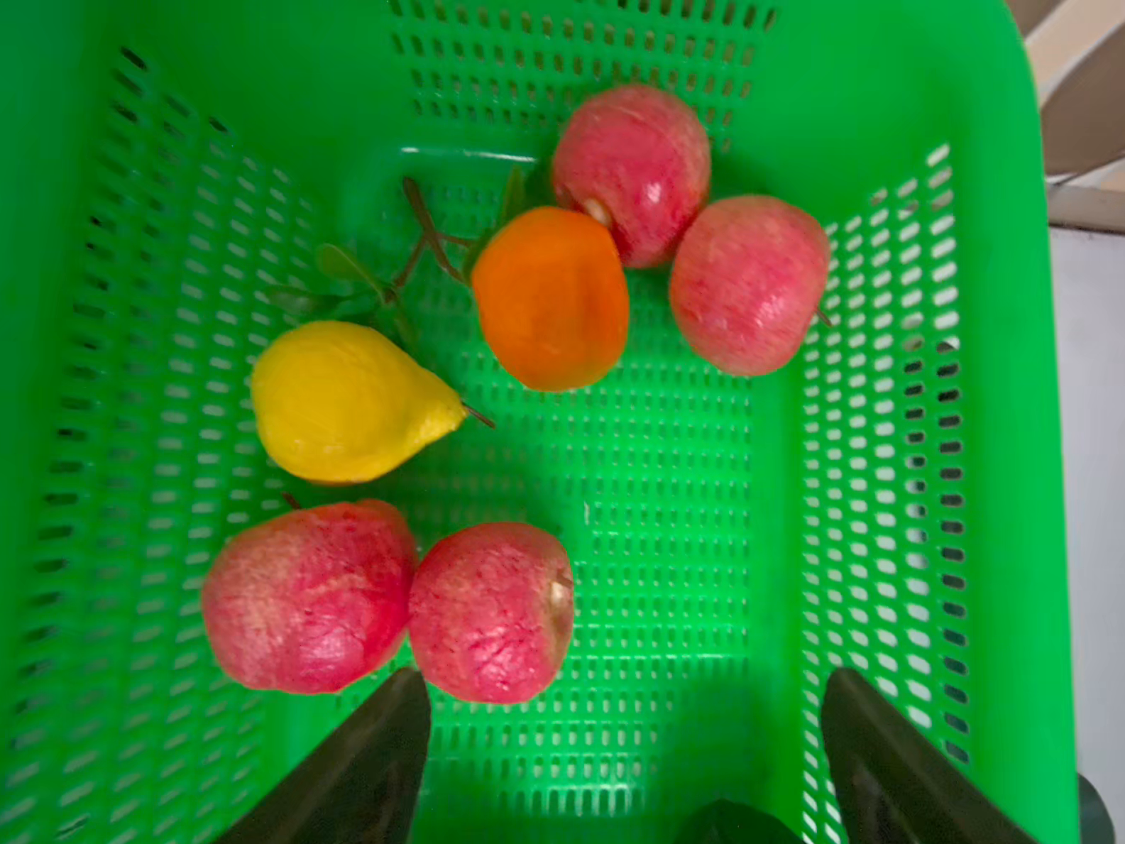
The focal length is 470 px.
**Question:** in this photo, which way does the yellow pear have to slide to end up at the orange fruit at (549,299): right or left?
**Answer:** Right

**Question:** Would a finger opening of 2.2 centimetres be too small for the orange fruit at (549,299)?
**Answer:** Yes

